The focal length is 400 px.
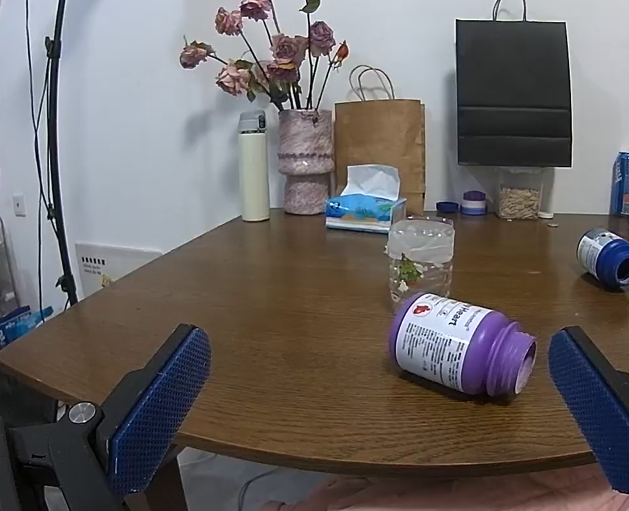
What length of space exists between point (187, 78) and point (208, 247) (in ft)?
1.990

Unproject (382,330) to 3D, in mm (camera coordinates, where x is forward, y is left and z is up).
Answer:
(378, -64, -73)

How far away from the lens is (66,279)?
0.874m

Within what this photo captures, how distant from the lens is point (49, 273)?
1.378 metres

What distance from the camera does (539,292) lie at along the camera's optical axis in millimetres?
424

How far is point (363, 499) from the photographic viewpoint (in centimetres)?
28.6

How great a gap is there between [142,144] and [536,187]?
1.085m

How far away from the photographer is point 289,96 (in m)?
0.840

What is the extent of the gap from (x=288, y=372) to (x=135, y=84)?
1090 millimetres

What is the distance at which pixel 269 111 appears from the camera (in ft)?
3.200

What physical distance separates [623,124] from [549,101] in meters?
0.299

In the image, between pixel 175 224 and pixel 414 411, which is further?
pixel 175 224

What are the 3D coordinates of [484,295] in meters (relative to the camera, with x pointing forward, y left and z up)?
(0.434, -0.195, -0.049)

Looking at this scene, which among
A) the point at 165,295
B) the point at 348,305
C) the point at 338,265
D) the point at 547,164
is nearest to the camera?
the point at 348,305

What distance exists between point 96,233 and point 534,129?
134.9cm

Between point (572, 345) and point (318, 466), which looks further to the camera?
point (318, 466)

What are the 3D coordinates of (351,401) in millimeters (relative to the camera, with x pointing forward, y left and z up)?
(275, -23, -106)

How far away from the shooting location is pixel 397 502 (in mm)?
271

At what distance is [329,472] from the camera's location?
0.223m

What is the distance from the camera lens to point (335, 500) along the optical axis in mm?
339

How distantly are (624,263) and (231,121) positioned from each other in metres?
0.948

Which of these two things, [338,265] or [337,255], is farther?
[337,255]

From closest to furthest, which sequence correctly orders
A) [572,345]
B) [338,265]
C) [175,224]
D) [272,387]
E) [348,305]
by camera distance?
1. [572,345]
2. [272,387]
3. [348,305]
4. [338,265]
5. [175,224]
